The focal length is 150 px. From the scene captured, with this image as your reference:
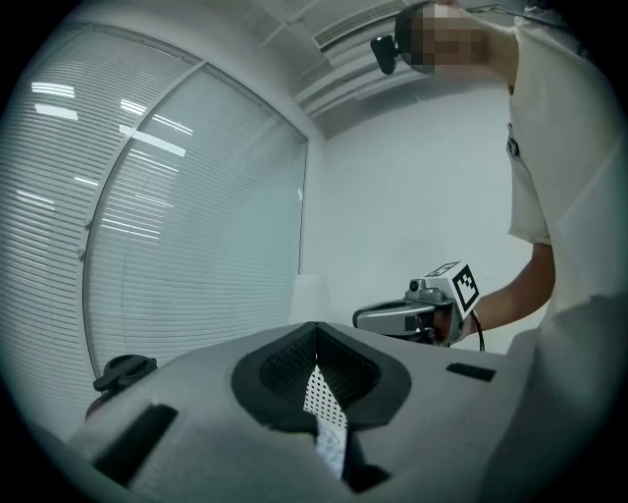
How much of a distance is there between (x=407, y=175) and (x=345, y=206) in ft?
1.800

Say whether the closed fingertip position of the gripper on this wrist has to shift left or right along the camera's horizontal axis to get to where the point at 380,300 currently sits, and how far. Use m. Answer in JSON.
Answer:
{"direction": "right", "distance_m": 0.424}

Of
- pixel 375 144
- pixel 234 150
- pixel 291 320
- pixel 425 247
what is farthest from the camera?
pixel 375 144

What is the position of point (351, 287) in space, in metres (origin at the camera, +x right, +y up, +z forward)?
(0.265, -0.272, 1.033)

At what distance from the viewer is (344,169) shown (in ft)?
4.162

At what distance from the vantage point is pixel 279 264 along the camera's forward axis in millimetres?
893

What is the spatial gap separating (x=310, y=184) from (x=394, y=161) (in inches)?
28.67

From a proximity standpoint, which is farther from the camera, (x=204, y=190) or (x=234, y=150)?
(x=234, y=150)

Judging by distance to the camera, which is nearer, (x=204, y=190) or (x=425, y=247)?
(x=204, y=190)

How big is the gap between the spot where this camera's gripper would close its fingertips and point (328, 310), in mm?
417

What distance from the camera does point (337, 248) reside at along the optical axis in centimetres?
116.1

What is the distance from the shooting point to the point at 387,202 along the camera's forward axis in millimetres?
1006

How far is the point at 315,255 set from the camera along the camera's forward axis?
1.141 m

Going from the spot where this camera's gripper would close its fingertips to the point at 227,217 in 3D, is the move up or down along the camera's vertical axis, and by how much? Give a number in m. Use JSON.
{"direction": "up", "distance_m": 0.214}

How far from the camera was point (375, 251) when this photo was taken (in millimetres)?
993

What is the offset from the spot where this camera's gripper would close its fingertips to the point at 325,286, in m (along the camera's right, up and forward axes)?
(0.029, -0.077, 0.405)

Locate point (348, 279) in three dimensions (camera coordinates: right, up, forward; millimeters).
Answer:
(248, -218, 1056)

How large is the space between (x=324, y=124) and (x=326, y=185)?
924 millimetres

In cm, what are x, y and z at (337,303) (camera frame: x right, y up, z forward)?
(16.6, -40.1, 106.7)

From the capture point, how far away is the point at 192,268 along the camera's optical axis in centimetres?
52.6

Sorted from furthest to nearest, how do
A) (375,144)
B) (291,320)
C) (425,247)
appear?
1. (375,144)
2. (425,247)
3. (291,320)

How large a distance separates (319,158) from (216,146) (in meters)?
0.992

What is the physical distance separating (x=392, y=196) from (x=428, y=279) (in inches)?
38.87

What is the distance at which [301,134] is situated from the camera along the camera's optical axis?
3.789ft

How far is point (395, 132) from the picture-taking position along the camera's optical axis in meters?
1.045

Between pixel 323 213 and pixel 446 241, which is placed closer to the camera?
pixel 446 241

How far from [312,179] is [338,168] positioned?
31.7 cm
